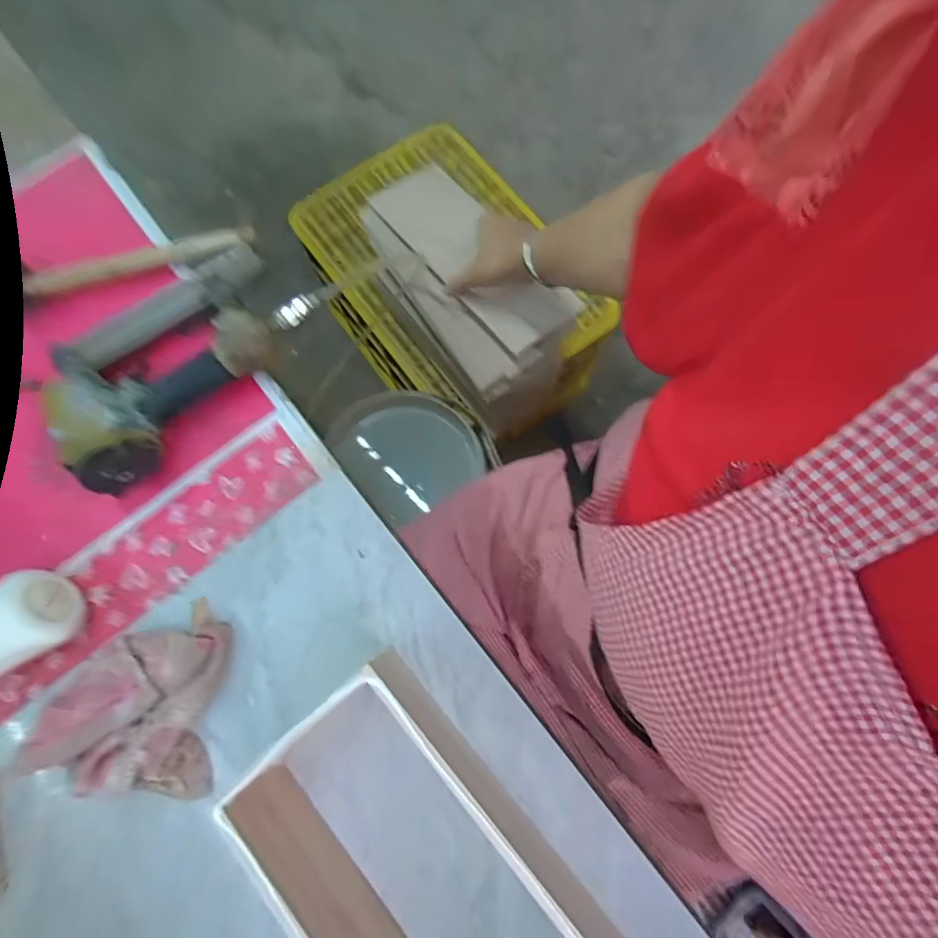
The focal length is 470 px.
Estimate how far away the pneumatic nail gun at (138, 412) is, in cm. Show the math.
Endpoints: (57, 456), (262, 258)
Actual size ≈ 26.5 cm
Size in the image = √((262 − 57)² + (456 − 258)²) = 285 px
Depth = focal length × actual size ÷ size in the image = 470 × 26.5 ÷ 285 = 43.7 cm
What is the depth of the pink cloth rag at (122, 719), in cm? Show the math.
Endpoints: (12, 766), (211, 766)
Actual size ≈ 15.5 cm
Size in the image = 211 − 12 = 199 px
Depth = focal length × actual size ÷ size in the image = 470 × 15.5 ÷ 199 = 36.6 cm
